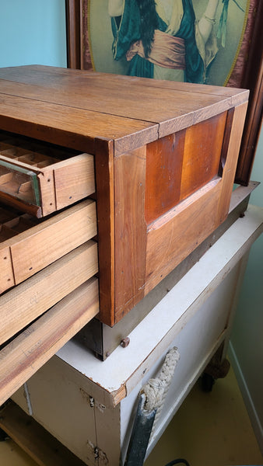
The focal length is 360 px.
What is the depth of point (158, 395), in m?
0.885
